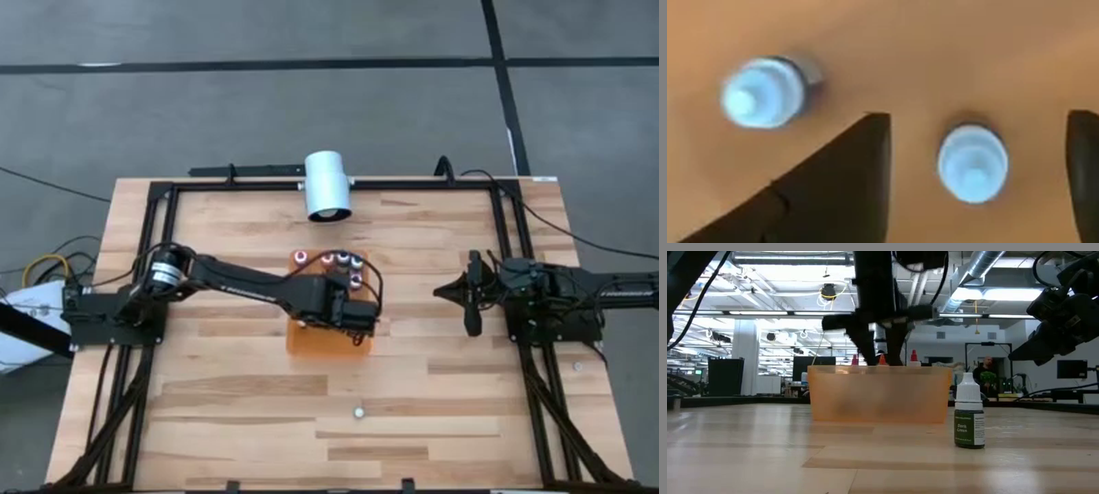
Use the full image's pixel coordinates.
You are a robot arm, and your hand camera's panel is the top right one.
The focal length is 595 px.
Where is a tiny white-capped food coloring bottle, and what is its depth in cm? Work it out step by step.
Position in the image: (970, 163)
Opposite edges: (972, 125), (972, 203)
Span in pixels = 203 - 125 = 78 px
Physical span ≈ 1.9 cm
Distance = focal length * physical span / span in pixels = 595 * 1.9 / 78 = 14.5 cm
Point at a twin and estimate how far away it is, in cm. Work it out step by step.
Position in the image: (766, 92)
Opposite edges: (771, 57), (771, 129)
Span in pixels = 129 - 57 = 72 px
Physical span ≈ 1.8 cm
Distance = focal length * physical span / span in pixels = 595 * 1.8 / 72 = 14.9 cm
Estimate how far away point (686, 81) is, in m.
0.18
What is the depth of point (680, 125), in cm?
18.6
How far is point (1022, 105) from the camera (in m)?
0.18
